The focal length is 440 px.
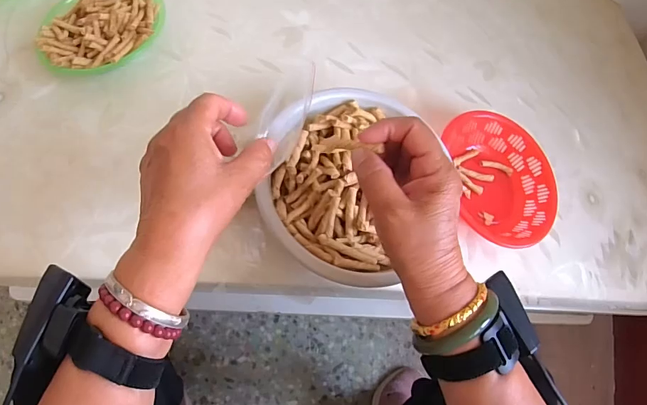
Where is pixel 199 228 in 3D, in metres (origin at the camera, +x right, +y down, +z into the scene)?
(-0.073, 0.014, 0.252)

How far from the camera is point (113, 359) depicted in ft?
0.733

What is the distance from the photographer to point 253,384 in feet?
2.582

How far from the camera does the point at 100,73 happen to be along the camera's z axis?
0.474 m

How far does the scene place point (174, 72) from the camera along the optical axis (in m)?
0.488

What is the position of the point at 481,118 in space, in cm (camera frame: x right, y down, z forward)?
(19.4, -11.0, 51.1)

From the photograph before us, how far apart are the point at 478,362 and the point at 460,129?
305 mm

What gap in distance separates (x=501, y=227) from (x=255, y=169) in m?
0.342

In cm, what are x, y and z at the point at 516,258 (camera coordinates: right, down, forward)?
(23.9, 5.7, 50.1)

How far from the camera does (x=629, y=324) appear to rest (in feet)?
3.245

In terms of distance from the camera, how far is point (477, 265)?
1.594 ft

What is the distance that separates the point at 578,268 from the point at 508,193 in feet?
0.486

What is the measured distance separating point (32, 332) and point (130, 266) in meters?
0.085

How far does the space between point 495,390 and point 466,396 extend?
2.3cm

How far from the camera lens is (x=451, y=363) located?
0.944 feet

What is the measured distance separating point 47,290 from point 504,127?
51.3 cm

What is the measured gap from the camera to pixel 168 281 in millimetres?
242

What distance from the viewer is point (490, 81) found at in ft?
1.955
